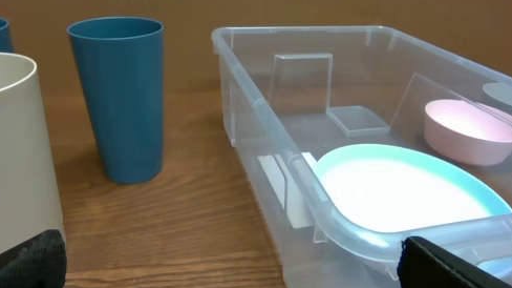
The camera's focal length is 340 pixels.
Along where the gripper points, the separation between its tips and the small round pink bowl located at (475,137) is 0.245 m.
The small round pink bowl located at (475,137) is positioned to the gripper's right.
